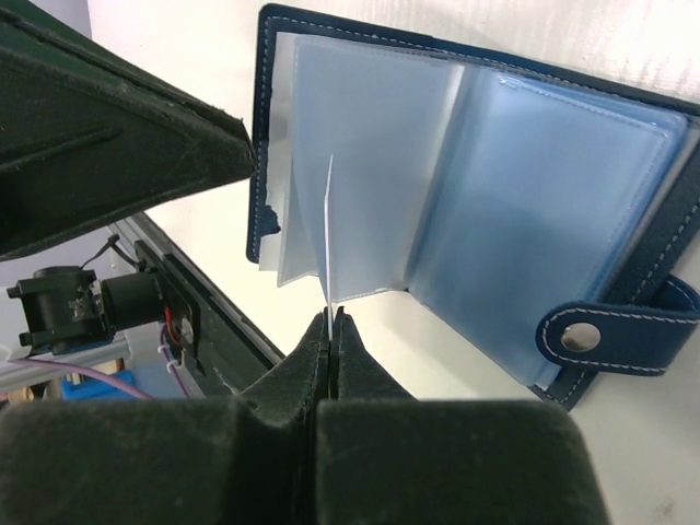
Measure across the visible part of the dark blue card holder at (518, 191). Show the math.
Physical size: about 10.4 cm
Opposite edges: (439, 315), (510, 55)
Size in pixels = sqrt((510 - 439)^2 + (315 - 55)^2) = 270 px
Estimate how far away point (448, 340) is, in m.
0.192
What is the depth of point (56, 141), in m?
0.113
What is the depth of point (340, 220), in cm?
15.5
